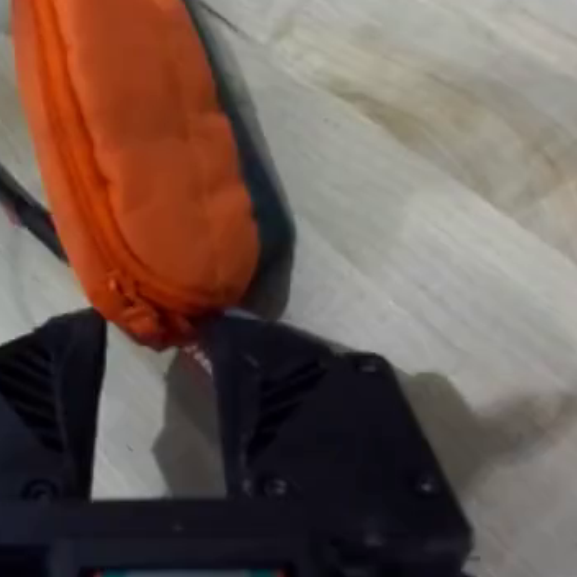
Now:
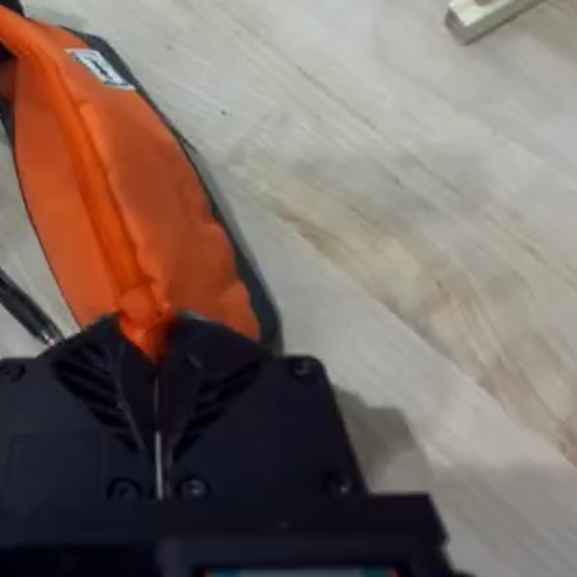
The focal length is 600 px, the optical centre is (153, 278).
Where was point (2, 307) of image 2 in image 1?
[25, 228]
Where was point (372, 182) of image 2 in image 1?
[458, 40]
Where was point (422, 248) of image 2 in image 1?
[525, 116]
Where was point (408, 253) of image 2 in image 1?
[507, 124]
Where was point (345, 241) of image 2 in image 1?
[422, 118]
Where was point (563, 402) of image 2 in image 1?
out of view
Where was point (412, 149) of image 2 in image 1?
out of view
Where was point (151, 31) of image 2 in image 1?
out of view
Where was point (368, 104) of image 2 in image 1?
out of view
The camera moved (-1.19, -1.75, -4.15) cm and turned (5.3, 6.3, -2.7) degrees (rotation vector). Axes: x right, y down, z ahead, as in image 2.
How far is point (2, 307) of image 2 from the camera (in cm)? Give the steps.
In image 1: (25, 228)
Lens distortion: small
With the camera's turn undone = (25, 228) rotated by (-5.3, -6.3, 2.7) degrees = (-44, 275)
Parallax in x = -44 - 2 = -46 px
Pixels from centre = -44 - 153 = -197 px
Depth = (focal length × move right - pixels from centre × move ahead) / parallax = (600 × (-1.19) - (-197) × (-4.15)) / (-46) = (-714 - 817.55) / (-46) = -1531.55 / (-46) = 33.3 cm
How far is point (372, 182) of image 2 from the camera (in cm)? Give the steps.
In image 1: (458, 40)
Lens distortion: small
With the camera's turn undone = (458, 40) rotated by (-5.3, -6.3, 2.7) degrees = (380, 124)
Parallax in y = 124 - 182 = -58 px
Pixels from centre = 124 - 278 = -154 px
Depth = (focal length × move down - pixels from centre × move ahead) / parallax = (600 × (-1.75) - (-154) × (-4.15)) / (-58) = (-1050 - 639.1) / (-58) = -1689.1 / (-58) = 29.1 cm
